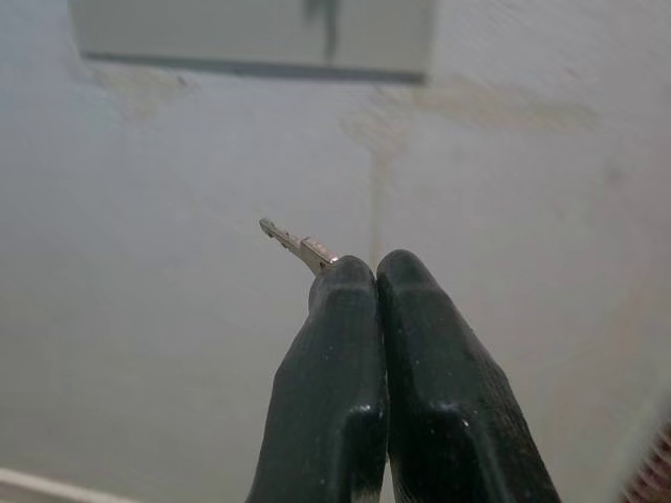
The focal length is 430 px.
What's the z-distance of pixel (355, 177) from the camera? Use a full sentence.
In this image, the depth of pixel (355, 177) is roughly 35.2 cm.
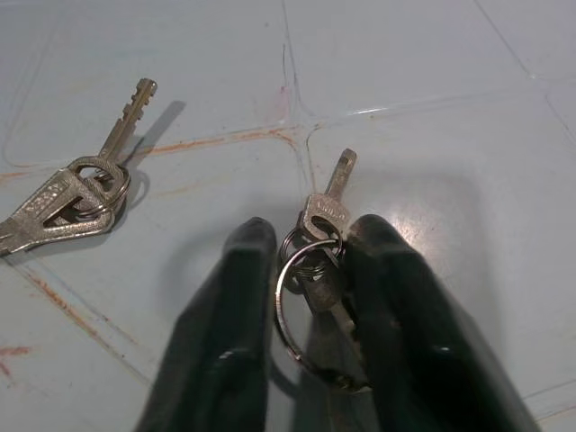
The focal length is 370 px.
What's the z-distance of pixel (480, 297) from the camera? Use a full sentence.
In this image, the depth of pixel (480, 297) is roughly 10.4 cm.
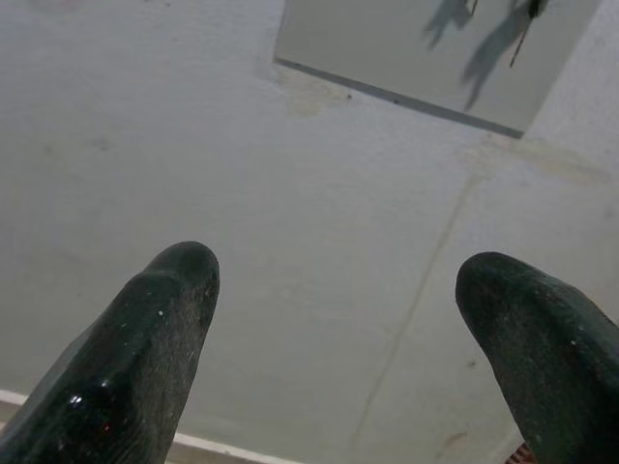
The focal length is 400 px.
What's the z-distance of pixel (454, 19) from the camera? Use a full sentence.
In this image, the depth of pixel (454, 19) is roughly 39.4 cm.
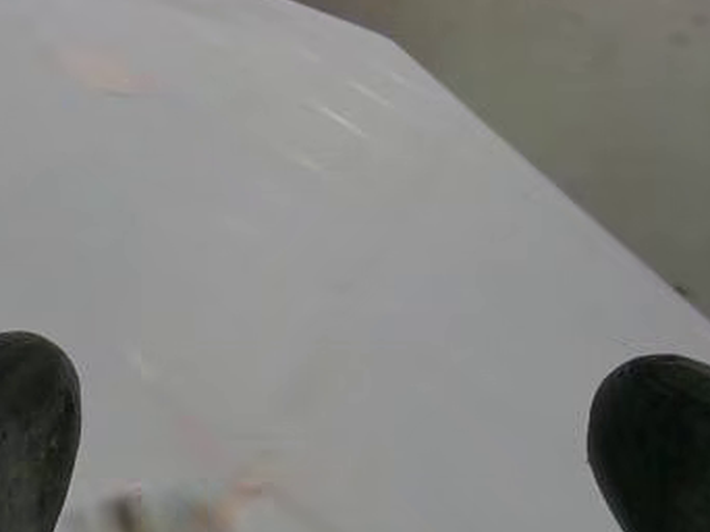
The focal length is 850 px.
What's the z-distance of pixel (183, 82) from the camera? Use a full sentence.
In this image, the depth of pixel (183, 82) is roughly 45.9 cm.
